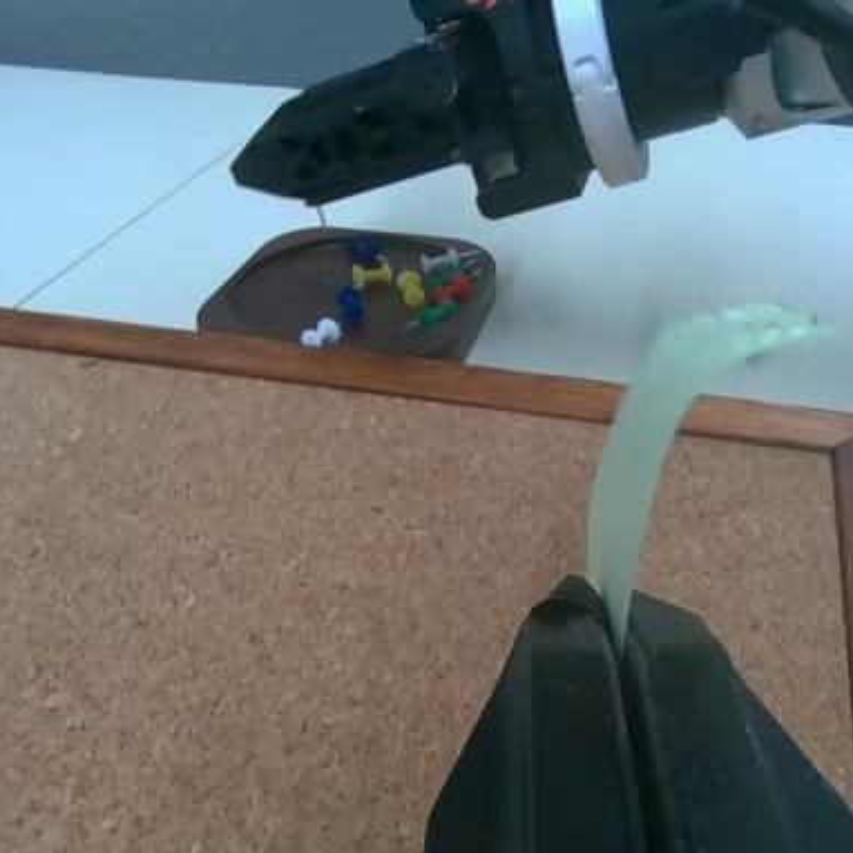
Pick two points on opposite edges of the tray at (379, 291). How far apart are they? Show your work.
Real size ≈ 9.1 cm
Opposite edges: (230, 277), (492, 303)
Apparent size = √((492 - 230)² + (303 - 277)²) = 263 px
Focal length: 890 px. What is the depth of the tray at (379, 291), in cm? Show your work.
Distance = focal length · real size / apparent size = 890 · 9.1 / 263 = 30.8 cm
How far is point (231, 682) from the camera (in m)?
0.168
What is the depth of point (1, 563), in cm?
19.2
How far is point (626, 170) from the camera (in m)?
0.242
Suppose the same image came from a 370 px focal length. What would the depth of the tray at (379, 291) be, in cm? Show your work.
Distance = focal length · real size / apparent size = 370 · 9.1 / 263 = 12.8 cm
